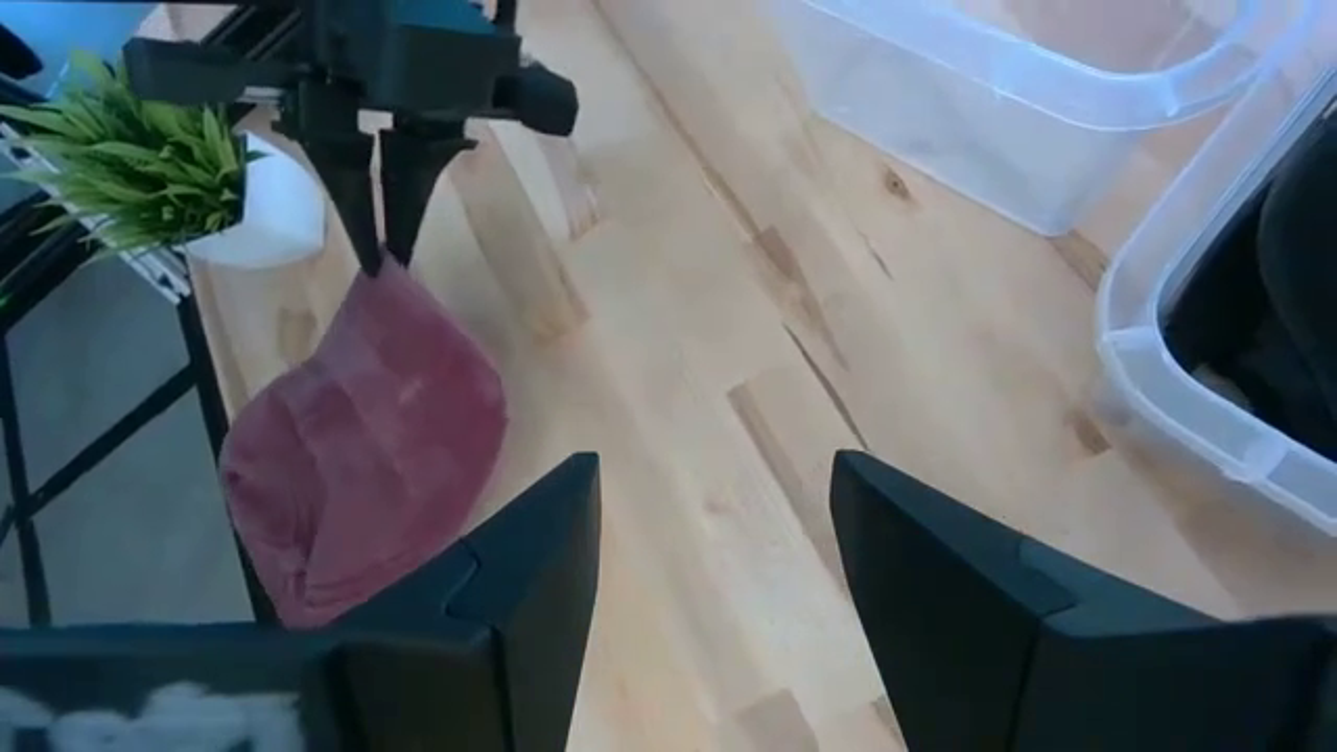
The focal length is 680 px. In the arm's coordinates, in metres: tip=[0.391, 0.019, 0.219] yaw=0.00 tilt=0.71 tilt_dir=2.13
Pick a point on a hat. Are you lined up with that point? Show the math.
Hat: at (366, 448)
Where the gripper would land, going straight down: (896, 520)
Error right in the image ~ -0.271 m
Error up in the image ~ 0.038 m
Image right, in the arm's axes = (cos(yaw), sin(yaw)) = (cos(0.00), sin(0.00)) = (1.000, 0.000)
Image up, in the arm's axes = (-sin(yaw), cos(yaw)) = (0.000, 1.000)
Move = error right * image right + error up * image up = -0.271 * (1.000, 0.000) + 0.038 * (0.000, 1.000) = (-0.271, 0.038) m
Target = tip + move = (0.391, 0.019) + (-0.271, 0.038) = (0.120, 0.057) m
Distance to move = sqrt((-0.271)**2 + 0.038**2) = 0.274 m
Lined up (within 0.02 m)? 0.274 >= 0.02, so no
